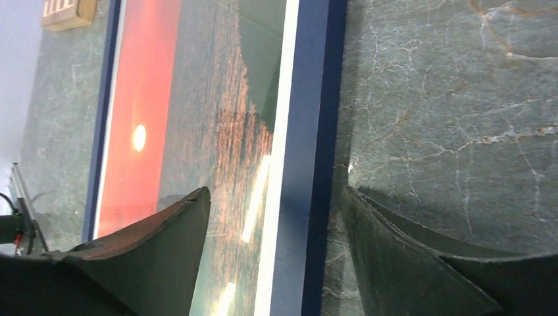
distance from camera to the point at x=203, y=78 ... 24.1cm
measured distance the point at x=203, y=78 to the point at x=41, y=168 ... 60.2cm
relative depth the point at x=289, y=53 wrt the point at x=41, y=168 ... -45.0cm
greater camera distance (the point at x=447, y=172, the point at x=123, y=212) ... The point at x=123, y=212
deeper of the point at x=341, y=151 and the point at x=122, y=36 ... The point at x=122, y=36
